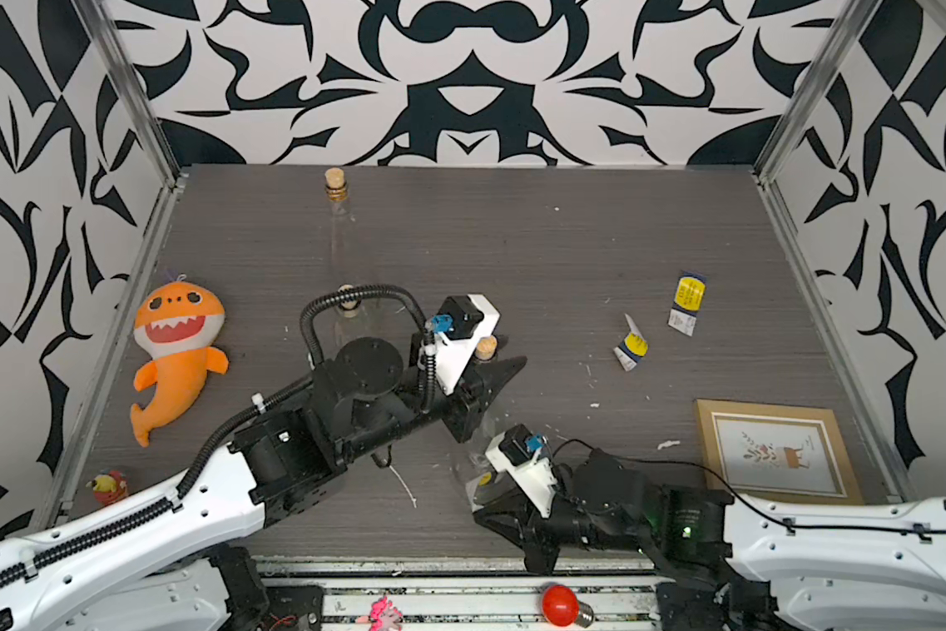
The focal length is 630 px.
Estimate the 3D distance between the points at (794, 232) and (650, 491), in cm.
79.9
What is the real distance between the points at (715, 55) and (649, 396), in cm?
59.3
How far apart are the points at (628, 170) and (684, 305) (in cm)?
32.9
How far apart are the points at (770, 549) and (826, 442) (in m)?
0.42
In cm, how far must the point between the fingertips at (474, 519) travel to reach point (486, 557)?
9.7
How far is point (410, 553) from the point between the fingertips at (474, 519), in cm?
12.6
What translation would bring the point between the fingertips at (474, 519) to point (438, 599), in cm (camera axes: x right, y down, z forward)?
-4.2, 11.5, 3.5
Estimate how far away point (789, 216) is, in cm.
122.0
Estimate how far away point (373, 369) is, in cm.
51.1
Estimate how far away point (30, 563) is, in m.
0.42
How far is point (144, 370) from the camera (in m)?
0.91
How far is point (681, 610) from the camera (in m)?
0.76
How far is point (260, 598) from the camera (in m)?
0.66
